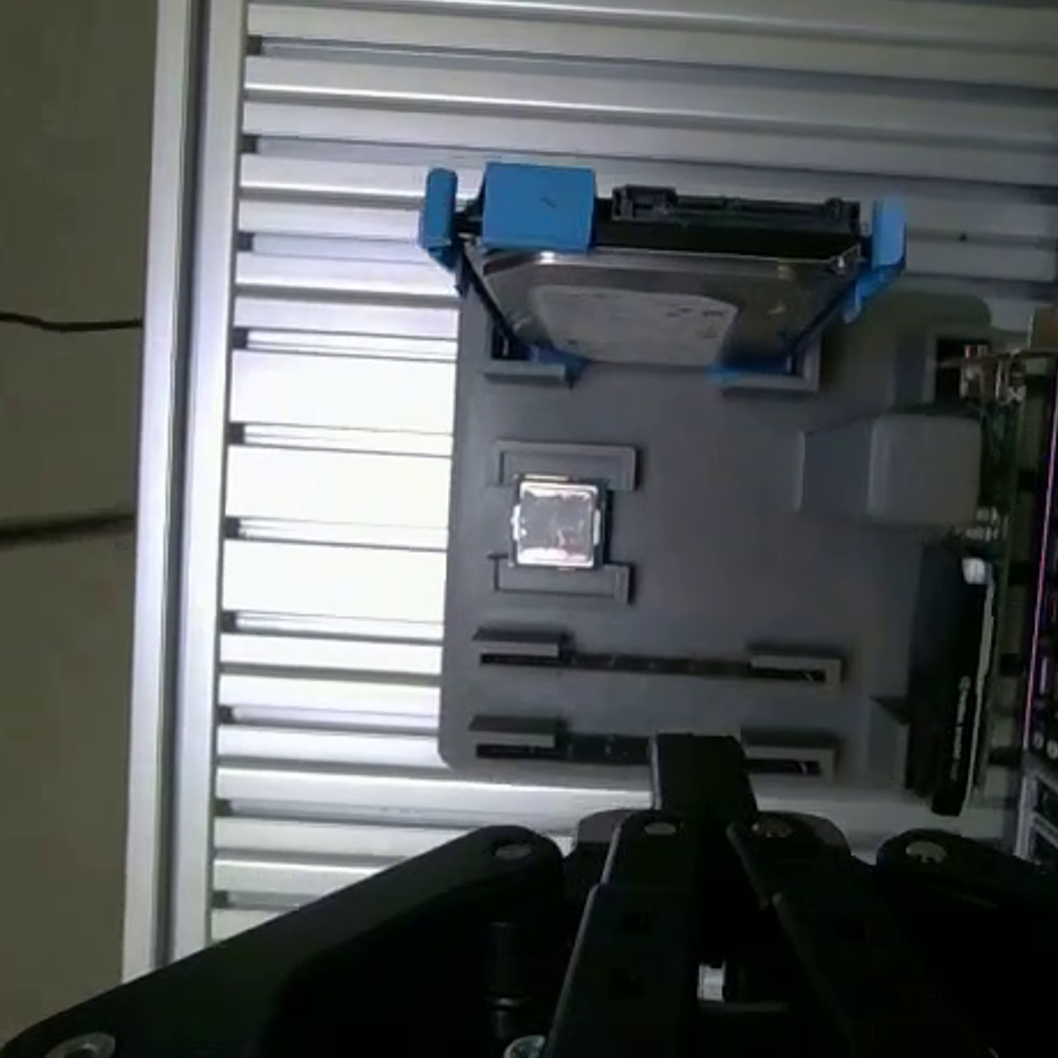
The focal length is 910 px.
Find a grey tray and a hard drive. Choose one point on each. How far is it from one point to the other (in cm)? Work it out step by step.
Grey tray: at (838, 647), depth ≈ 37.1 cm
Hard drive: at (654, 300), depth ≈ 25.6 cm
Offset across the image ≈ 13.8 cm
Depth offset = 37.1 - 25.6 = 11.5 cm
Total distance = √(offset across the image² + depth offset²) = √(13.8² + 11.5²) = 18.0 cm
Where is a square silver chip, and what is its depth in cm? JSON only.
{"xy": [557, 523], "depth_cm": 35.7}
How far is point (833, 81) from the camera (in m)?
0.370
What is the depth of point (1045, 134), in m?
0.371
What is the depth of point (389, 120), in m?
0.368
